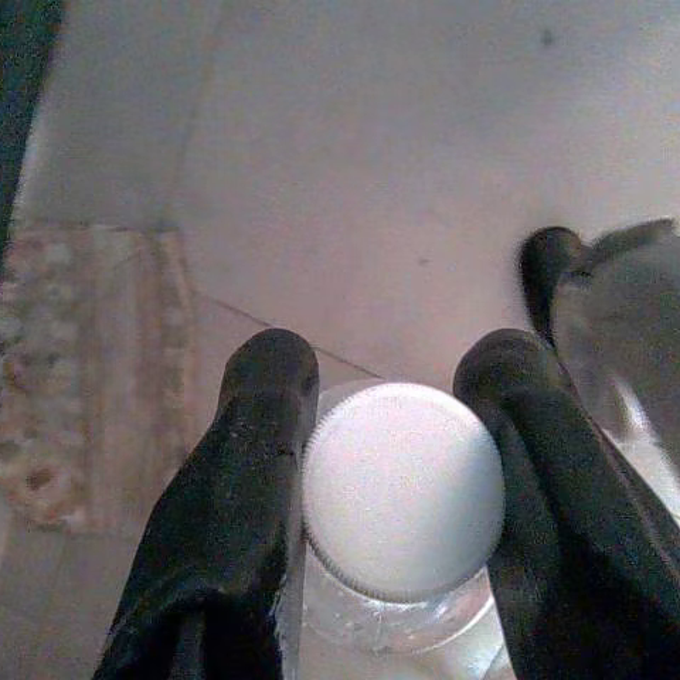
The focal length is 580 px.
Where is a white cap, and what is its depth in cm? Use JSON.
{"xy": [404, 475], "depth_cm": 7.5}
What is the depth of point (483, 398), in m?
0.085
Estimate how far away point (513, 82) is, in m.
0.566
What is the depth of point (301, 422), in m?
0.077
